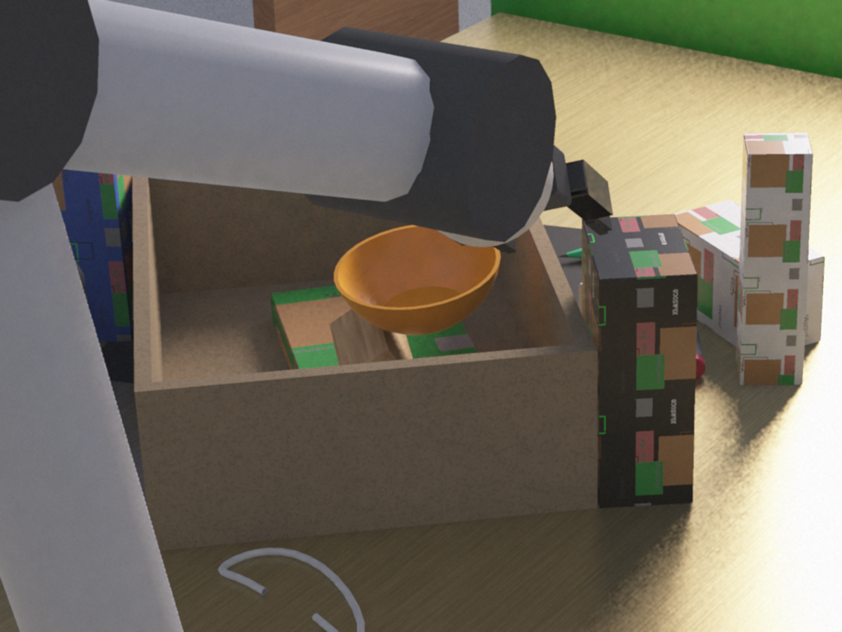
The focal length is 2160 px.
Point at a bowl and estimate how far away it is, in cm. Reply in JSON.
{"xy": [415, 279], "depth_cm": 158.1}
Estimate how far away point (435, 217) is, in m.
1.02
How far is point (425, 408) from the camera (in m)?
1.41
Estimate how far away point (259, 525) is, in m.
1.43
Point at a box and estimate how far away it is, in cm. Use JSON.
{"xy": [773, 258], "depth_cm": 156.0}
